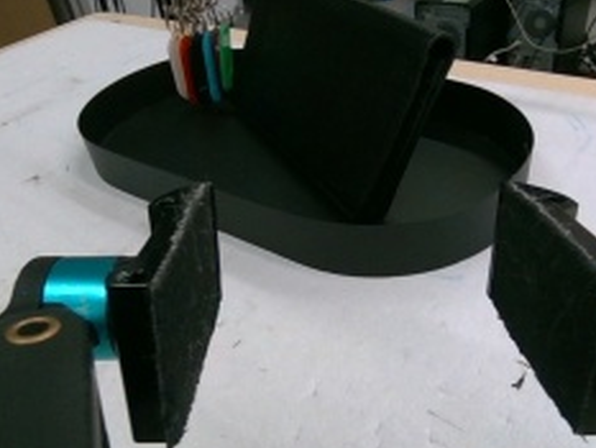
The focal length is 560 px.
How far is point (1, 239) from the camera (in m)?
0.318
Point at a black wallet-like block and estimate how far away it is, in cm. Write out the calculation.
Pixel: (344, 62)
Edge pixels: (296, 167), (362, 0)
Size in pixels = √((362 - 296)² + (167 - 0)²) = 180 px
Actual size ≈ 9.7 cm
Distance from the camera = focal length · actual size / size in pixels = 560 · 9.7 / 180 = 30.2 cm
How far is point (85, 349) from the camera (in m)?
0.070
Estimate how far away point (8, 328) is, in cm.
7.3
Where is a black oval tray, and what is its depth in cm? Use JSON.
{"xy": [167, 144], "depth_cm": 38.0}
